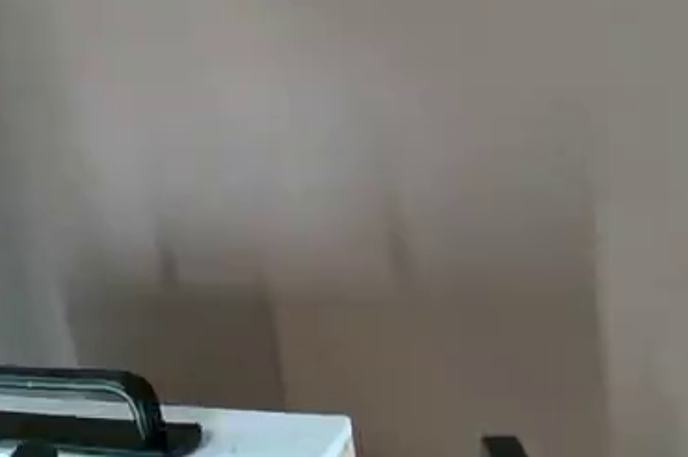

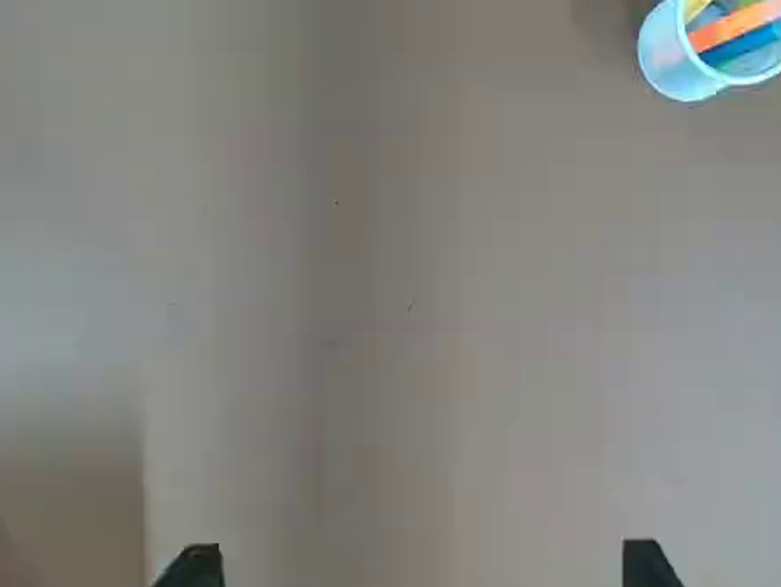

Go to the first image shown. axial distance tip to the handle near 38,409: 21.1 centimetres
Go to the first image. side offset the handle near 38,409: 13.8 centimetres left
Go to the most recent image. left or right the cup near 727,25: right
